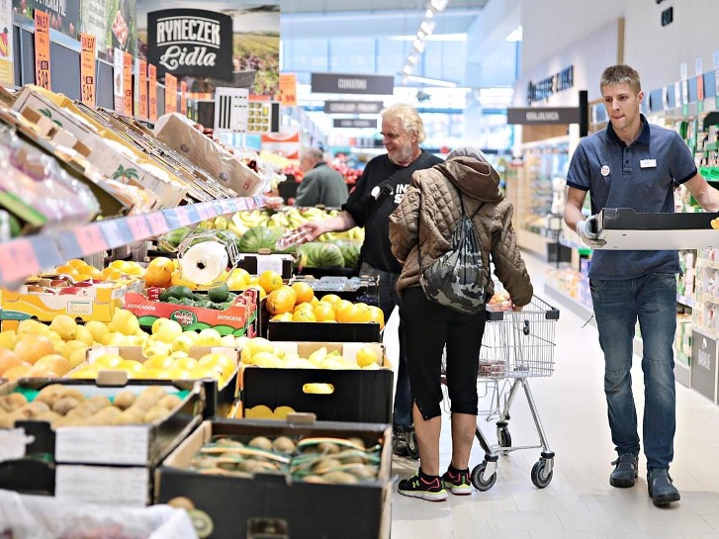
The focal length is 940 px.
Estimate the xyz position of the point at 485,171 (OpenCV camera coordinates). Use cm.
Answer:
(55, -43, 410)

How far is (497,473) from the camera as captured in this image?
489cm

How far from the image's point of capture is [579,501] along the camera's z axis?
4.41m

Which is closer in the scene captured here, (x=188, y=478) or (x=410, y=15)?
(x=188, y=478)

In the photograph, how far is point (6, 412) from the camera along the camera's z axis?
2.05 metres

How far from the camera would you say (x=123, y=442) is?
1.89m

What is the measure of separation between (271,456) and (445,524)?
2.20m

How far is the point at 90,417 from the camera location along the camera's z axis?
2005 millimetres

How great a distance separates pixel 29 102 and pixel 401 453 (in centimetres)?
294

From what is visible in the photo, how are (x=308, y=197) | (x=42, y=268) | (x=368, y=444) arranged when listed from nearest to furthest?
(x=42, y=268) < (x=368, y=444) < (x=308, y=197)

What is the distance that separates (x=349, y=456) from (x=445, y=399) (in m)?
3.91

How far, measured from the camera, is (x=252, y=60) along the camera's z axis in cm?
966

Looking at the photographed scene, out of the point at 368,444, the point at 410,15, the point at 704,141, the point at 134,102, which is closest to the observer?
the point at 368,444

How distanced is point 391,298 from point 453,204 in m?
1.06

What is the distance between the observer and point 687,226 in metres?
3.95

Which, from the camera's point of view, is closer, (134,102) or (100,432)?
(100,432)

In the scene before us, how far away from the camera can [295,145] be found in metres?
16.1

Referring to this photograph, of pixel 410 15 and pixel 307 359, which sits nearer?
pixel 307 359

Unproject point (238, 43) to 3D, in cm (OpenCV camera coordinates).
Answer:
(-122, -230, 959)

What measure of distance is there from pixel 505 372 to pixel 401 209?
43.3 inches

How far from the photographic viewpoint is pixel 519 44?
33.1m

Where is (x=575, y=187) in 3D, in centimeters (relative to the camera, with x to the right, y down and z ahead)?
(106, -41, 463)

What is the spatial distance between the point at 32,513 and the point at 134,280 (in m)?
2.51
